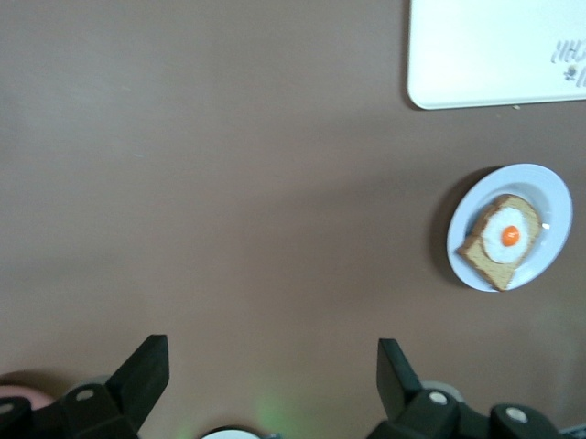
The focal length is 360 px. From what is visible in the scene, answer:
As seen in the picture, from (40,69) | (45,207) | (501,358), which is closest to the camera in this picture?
(40,69)

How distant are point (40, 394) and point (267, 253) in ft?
1.36

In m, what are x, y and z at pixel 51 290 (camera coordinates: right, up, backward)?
(-0.358, -0.098, -0.515)

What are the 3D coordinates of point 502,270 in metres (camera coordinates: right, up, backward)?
(0.339, -0.077, -0.580)

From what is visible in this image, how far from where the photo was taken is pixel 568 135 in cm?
57.5

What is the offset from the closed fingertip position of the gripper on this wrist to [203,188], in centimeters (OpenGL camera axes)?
(-12.1, 11.2, -34.2)

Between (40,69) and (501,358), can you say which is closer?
(40,69)

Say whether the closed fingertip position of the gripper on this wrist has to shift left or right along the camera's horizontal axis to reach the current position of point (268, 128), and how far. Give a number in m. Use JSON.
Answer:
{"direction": "left", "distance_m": 0.028}

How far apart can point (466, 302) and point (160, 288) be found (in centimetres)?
53.3

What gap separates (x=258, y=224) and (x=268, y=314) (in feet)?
0.52

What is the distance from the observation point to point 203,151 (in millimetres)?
490

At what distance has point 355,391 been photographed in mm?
670

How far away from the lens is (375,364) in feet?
2.15

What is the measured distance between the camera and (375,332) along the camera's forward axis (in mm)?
634

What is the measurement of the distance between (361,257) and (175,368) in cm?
36.0

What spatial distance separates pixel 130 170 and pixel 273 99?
0.715 feet

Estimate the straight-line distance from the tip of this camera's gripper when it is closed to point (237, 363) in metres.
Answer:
0.48

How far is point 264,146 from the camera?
50.2cm

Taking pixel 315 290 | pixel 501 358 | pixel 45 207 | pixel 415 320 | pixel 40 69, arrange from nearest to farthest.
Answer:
pixel 40 69, pixel 45 207, pixel 315 290, pixel 415 320, pixel 501 358

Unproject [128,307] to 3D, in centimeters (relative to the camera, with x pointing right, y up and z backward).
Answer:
(-25.7, -13.0, -54.3)

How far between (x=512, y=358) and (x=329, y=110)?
0.62m

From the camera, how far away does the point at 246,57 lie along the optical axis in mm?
462

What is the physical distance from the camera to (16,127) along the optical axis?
0.45 m

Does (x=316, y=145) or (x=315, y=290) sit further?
(x=315, y=290)

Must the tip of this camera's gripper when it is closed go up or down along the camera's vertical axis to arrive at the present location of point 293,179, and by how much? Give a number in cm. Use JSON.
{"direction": "up", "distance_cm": 12.7}

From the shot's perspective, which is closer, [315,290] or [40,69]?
[40,69]

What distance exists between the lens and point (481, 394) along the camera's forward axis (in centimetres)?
72.8
